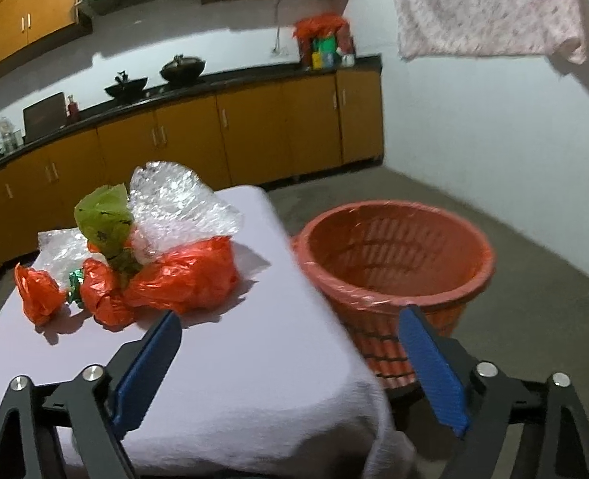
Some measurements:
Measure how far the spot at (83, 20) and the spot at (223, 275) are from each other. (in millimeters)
2198 millimeters
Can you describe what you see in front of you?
Two gripper arms with blue pads face a cloth-covered table holding crumpled red, green and clear plastic bags, with an orange basket beside it and wooden cabinets under a dark counter behind.
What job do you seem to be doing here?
Possibly clearing bags into a basket
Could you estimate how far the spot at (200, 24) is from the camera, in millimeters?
1693 millimeters
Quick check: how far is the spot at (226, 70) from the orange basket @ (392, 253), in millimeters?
2030 millimeters
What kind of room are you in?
A kitchen
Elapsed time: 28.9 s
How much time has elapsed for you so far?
28.9 s
